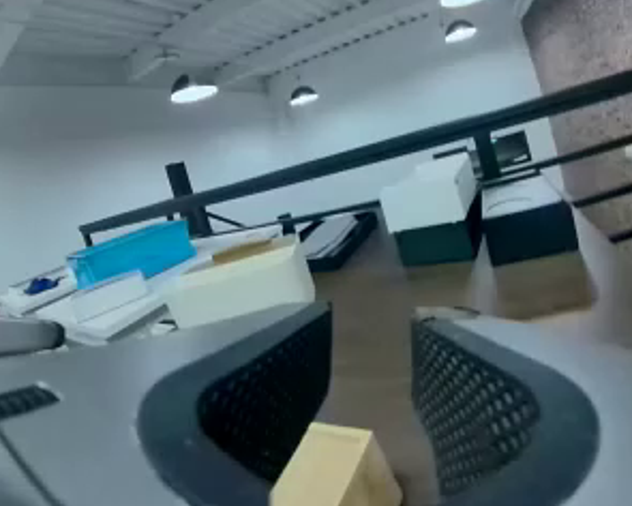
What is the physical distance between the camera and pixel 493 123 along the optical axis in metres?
0.943

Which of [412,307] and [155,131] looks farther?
[155,131]

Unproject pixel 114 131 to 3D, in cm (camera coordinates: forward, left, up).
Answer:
(400.7, 285.5, 148.2)

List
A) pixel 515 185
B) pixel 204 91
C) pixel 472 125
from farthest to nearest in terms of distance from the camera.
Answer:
pixel 204 91 > pixel 472 125 > pixel 515 185

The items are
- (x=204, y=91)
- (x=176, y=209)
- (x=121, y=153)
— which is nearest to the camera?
(x=176, y=209)

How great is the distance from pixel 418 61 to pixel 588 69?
3.028m

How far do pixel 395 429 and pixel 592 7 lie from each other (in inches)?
152.50

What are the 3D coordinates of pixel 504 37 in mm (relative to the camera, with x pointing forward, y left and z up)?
(4068, -3237, 3554)

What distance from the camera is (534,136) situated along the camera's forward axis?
4.973 metres

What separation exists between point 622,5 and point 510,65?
325.9 centimetres

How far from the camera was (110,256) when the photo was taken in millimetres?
1095

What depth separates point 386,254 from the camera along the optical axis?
739mm

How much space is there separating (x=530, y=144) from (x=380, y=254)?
6.155 m

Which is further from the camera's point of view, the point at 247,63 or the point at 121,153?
the point at 247,63

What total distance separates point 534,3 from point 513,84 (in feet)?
4.914

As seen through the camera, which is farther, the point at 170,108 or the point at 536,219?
the point at 170,108

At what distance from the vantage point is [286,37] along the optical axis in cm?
453.9

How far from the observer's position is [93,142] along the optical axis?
377.9 centimetres

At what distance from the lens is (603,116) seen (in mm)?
2732

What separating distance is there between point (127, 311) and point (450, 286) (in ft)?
2.584

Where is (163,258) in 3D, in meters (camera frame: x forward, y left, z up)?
(1.221, 0.570, -0.040)

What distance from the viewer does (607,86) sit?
70.9cm

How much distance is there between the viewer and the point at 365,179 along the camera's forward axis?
5.833 metres
